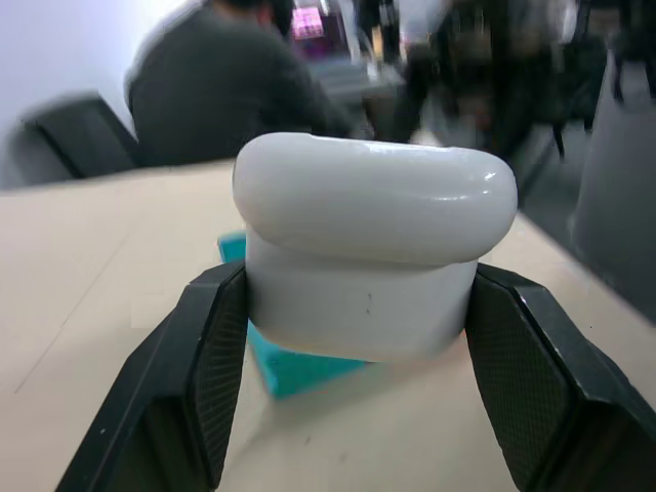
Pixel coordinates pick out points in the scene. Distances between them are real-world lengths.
Point (373, 157) and point (282, 292) are 3cm apart.
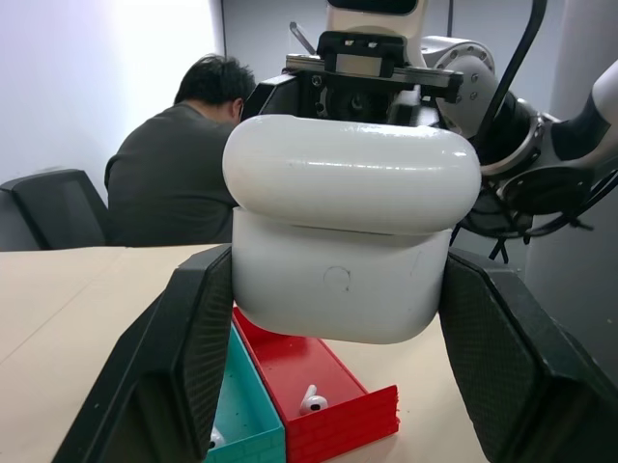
The case seen at (347, 231) and the person seen at (170, 174) are 89cm apart.
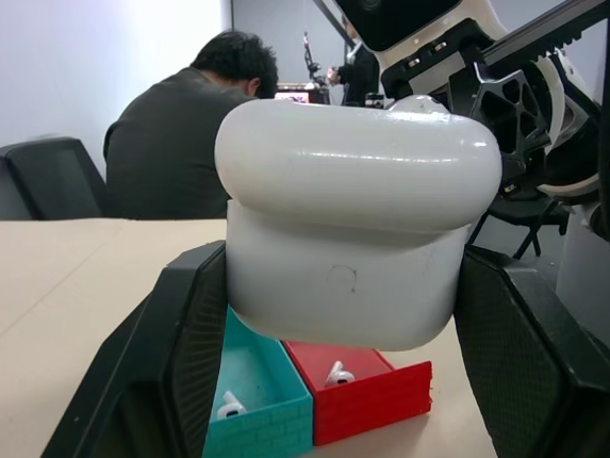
The white case seen at (358, 228) and point (275, 440) are 21cm apart.
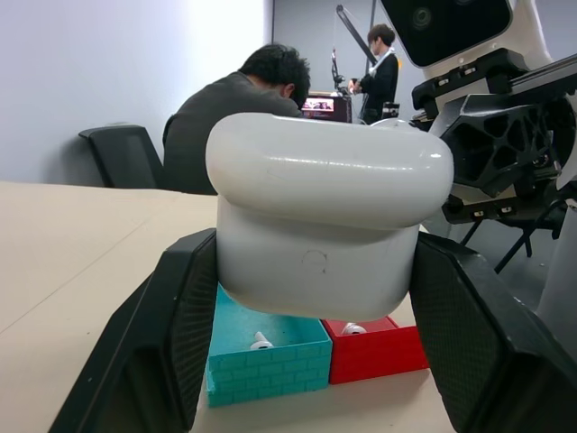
Point (234, 368) and the white case seen at (315, 225) are 19cm apart.
